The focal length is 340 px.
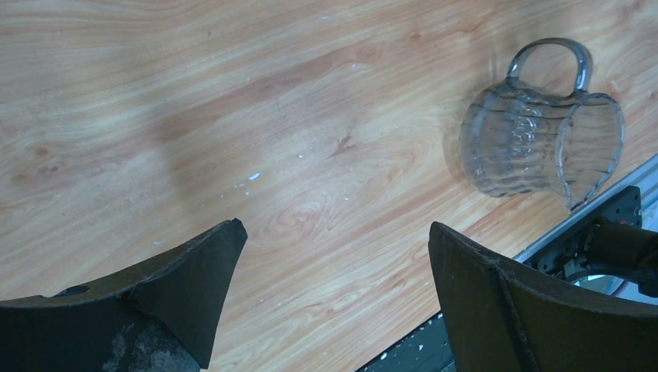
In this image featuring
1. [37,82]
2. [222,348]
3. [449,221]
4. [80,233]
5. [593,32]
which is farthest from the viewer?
[593,32]

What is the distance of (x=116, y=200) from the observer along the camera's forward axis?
215mm

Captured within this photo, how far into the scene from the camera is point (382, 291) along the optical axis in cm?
31.3

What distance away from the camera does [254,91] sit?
0.24 metres

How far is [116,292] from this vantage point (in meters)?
0.07

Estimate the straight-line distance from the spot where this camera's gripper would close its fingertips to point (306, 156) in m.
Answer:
0.12

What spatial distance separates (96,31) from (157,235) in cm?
13.0

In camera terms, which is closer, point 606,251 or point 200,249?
point 200,249

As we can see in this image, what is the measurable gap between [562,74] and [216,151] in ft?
1.19

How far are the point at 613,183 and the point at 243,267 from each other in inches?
18.49

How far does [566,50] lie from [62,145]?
17.92 inches

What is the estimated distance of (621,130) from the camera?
0.26m

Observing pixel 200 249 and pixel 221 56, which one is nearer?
pixel 200 249

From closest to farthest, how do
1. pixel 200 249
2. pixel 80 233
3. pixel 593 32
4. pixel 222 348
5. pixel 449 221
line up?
pixel 200 249 < pixel 80 233 < pixel 222 348 < pixel 449 221 < pixel 593 32

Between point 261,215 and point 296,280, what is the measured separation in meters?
0.07

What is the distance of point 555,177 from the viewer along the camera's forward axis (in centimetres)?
24.7

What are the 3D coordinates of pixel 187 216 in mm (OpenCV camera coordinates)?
(-103, 19, 234)

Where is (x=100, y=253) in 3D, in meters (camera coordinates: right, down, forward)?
(-0.153, 0.042, 0.217)

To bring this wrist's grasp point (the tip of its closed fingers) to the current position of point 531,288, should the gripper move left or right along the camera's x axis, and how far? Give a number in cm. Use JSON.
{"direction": "right", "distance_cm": 4.7}

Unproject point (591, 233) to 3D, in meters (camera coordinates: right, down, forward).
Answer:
(0.310, 0.054, 0.400)

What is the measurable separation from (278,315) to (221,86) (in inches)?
7.19

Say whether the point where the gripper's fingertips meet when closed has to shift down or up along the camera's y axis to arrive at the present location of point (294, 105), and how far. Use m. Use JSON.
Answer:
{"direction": "up", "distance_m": 0.080}

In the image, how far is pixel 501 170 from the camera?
284 mm

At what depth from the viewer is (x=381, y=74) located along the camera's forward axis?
27.3 centimetres

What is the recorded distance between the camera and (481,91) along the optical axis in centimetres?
31.8

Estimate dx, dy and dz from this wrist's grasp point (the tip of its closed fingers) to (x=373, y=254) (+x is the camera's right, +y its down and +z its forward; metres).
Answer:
(0.036, 0.041, 0.153)

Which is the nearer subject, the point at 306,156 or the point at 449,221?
the point at 306,156
